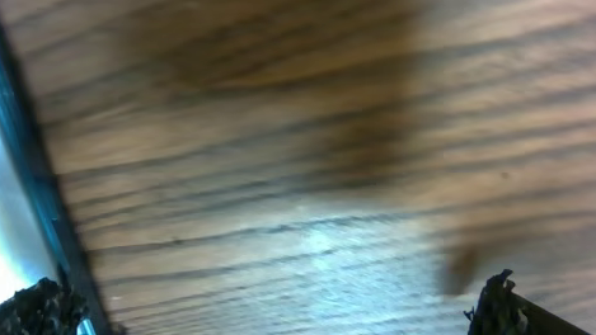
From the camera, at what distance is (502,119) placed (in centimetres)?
9.1

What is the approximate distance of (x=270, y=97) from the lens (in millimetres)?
89

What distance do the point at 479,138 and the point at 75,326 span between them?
10.2 centimetres

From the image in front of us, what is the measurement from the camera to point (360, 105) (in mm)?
89

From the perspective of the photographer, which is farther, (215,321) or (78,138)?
(215,321)

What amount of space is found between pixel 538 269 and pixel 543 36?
0.191 ft

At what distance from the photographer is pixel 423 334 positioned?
11.6 cm

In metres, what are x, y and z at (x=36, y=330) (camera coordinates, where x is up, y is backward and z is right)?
(-0.032, -0.079, -0.051)

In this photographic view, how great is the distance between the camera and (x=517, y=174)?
96 mm

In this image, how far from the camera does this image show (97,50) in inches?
3.32

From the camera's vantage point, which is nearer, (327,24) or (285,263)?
(327,24)

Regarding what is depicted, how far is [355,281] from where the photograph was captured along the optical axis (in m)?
0.109

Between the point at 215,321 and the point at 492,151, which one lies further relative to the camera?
the point at 215,321

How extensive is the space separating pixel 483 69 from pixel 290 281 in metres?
0.068

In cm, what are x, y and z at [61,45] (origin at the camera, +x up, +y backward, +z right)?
(2.6, -8.4, -5.0)

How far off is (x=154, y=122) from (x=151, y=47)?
17mm

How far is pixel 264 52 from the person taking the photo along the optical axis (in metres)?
0.085

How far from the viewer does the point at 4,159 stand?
94mm

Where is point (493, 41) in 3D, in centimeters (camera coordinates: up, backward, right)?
(2.6, -8.4, 3.9)

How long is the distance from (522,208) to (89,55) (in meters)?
0.104

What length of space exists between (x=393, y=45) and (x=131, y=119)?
0.059 metres
